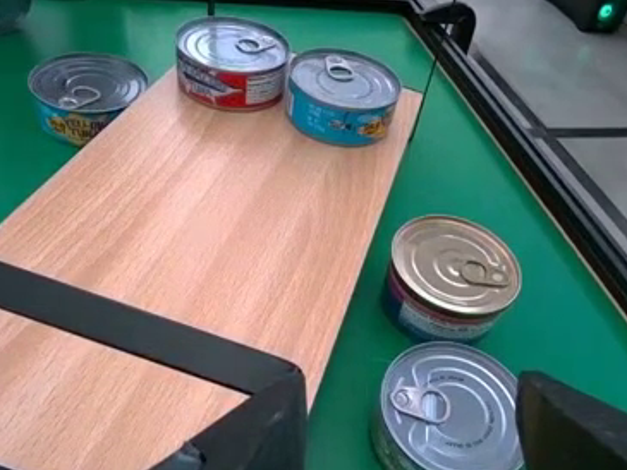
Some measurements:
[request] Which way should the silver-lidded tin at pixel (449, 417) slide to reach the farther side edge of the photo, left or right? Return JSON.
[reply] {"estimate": "left"}
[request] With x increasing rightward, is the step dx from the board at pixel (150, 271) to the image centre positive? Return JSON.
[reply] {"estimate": "yes"}
